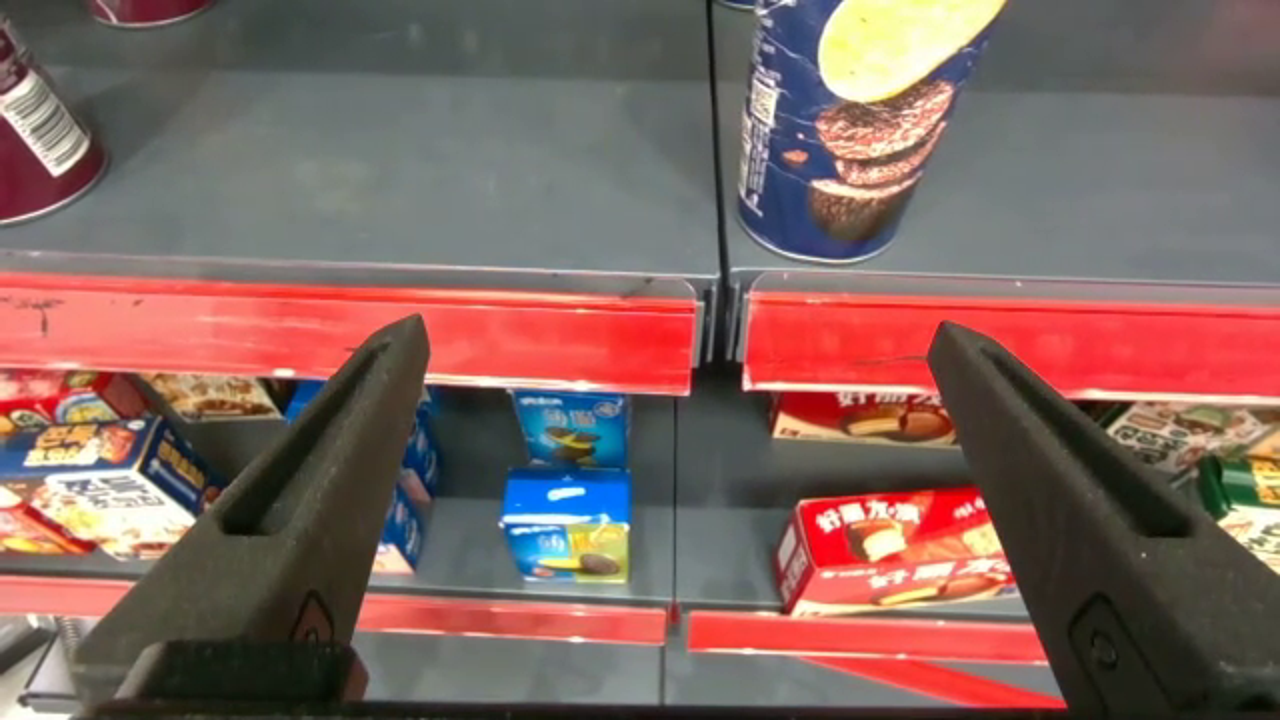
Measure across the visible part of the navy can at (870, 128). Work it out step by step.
Physical span ≈ 7.2 cm
Opposite edges: (743, 120), (942, 133)
Span in pixels = √((942 − 743)² + (133 − 120)²) = 199 px
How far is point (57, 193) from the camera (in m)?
0.280
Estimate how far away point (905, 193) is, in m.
0.255
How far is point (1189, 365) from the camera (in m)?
0.274
